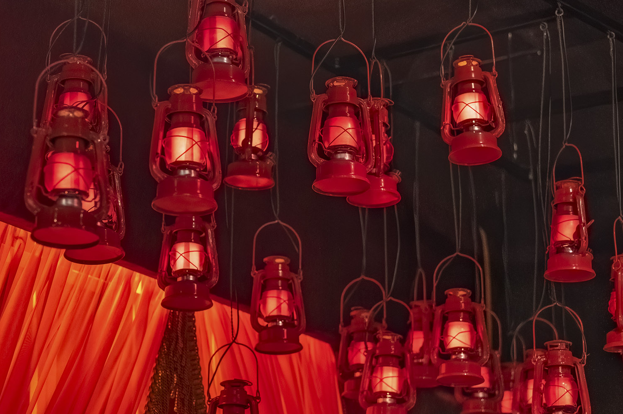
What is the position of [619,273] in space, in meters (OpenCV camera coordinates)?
(1.36, 0.29, 4.13)

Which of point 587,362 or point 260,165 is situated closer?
point 260,165

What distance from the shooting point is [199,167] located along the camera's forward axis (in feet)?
9.15

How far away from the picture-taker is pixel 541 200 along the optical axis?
5.29 meters

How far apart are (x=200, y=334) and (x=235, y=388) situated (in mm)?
1243

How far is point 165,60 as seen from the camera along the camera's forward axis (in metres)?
4.83

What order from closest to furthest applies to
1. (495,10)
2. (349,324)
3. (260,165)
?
(260,165), (495,10), (349,324)

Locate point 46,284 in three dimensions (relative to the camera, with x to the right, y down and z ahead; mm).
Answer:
(-1120, 328, 3956)

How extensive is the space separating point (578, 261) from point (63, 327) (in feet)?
7.14

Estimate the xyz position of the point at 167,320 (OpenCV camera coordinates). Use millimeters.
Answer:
(-696, 548, 4507)

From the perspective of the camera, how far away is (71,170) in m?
2.16

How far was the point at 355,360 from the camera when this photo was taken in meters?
4.77

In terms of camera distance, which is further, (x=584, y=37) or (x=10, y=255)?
(x=584, y=37)

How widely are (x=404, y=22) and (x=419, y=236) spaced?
72.1 inches

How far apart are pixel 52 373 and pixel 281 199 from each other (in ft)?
6.36

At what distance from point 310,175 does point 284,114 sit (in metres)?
0.46

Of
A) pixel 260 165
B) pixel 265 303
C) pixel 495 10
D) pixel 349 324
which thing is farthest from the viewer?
pixel 349 324

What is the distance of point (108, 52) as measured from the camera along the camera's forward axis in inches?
177

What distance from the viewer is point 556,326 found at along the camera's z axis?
19.1 feet

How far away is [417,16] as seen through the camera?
496cm

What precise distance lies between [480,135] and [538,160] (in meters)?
3.06

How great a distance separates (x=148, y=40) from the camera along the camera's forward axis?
4.73m

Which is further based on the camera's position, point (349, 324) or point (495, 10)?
point (349, 324)
